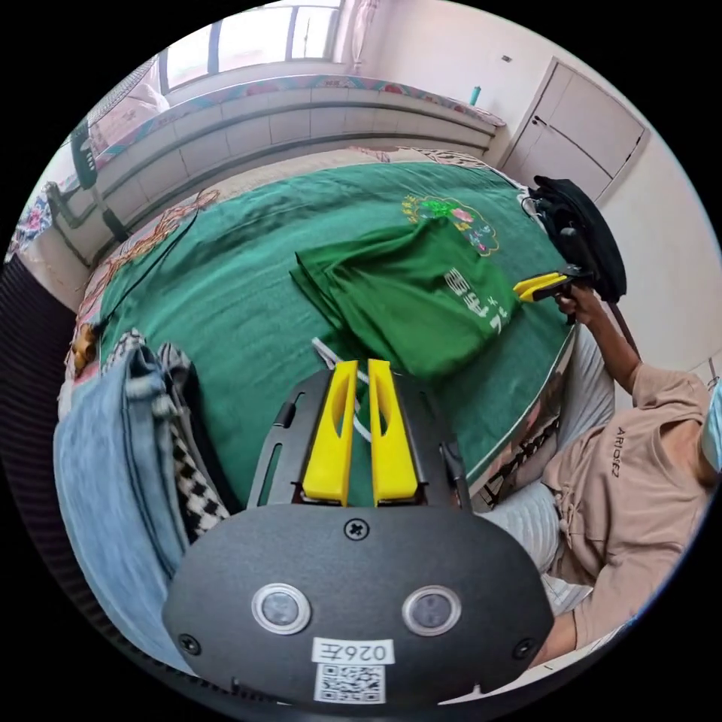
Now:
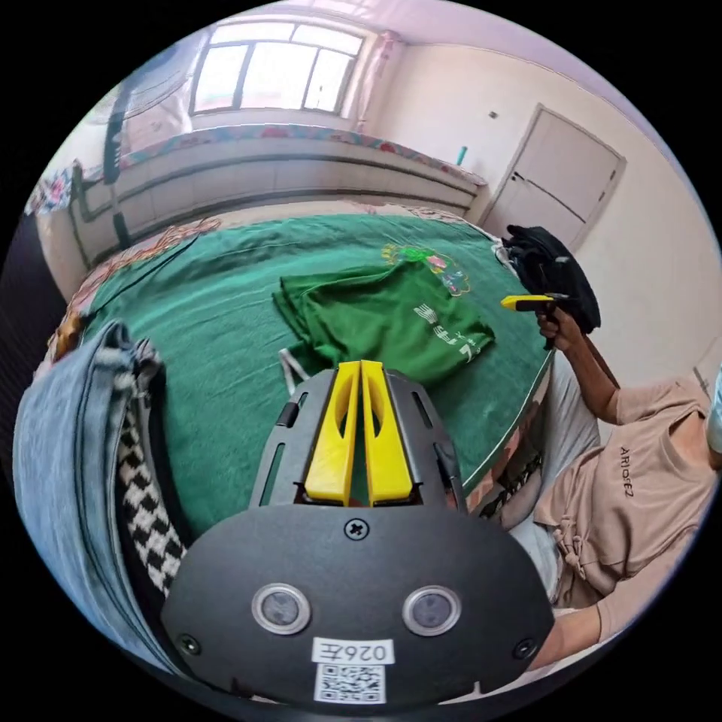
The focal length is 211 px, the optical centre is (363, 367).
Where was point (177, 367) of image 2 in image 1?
[205, 362]
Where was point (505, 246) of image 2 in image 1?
[532, 197]
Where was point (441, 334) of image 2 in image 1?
[471, 304]
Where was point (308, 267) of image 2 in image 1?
[325, 232]
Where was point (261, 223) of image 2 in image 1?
[264, 187]
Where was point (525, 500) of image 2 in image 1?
[538, 463]
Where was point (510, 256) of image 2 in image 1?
[537, 208]
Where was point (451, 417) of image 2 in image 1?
[479, 393]
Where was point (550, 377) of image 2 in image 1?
[573, 347]
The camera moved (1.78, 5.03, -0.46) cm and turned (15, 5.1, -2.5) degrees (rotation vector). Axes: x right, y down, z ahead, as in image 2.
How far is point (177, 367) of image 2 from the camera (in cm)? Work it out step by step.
In image 1: (205, 362)
Lens distortion: too large to triangulate
Depth ≈ 24.7 cm
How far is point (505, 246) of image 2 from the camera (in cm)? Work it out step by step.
In image 1: (532, 197)
Lens distortion: too large to triangulate
Depth ≈ 78.6 cm
